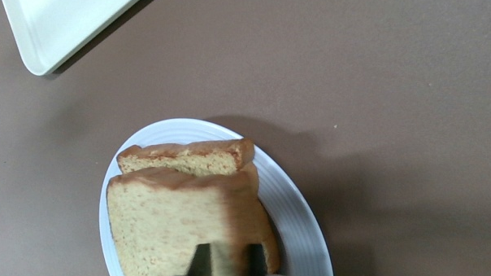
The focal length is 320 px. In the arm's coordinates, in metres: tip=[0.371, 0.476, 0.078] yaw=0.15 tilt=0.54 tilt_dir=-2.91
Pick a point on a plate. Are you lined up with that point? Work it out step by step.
Plate: at (298, 211)
Going straight down, the gripper lands at: (232, 258)
Error right in the picture ≈ 0.020 m
Error up in the picture ≈ 0.015 m
Picture right, in the arm's axes = (cos(yaw), sin(yaw)) = (cos(0.15), sin(0.15)) = (0.989, 0.149)
Picture up, in the arm's axes = (-sin(yaw), cos(yaw)) = (-0.149, 0.989)
Move = error right * picture right + error up * picture up = 0.020 * (0.989, 0.149) + 0.015 * (-0.149, 0.989) = (0.018, 0.018) m
Target = tip + move = (0.371, 0.476) + (0.018, 0.018) = (0.389, 0.494) m
Length of the move = sqrt(0.018^2 + 0.018^2) = 0.025 m
Lined up (within 0.02 m)? 0.025 >= 0.02, so no
